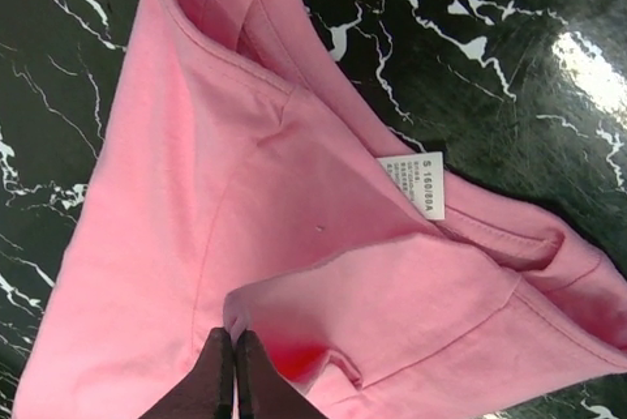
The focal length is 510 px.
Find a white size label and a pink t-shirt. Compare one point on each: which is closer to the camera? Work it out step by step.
White size label: at (415, 186), depth ≈ 21.5 cm
Pink t-shirt: at (249, 216), depth ≈ 25.2 cm
Compare the depths: 21.5 < 25.2
Answer: white size label
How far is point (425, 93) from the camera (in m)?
0.197
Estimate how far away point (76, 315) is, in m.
0.368
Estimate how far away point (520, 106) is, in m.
0.188
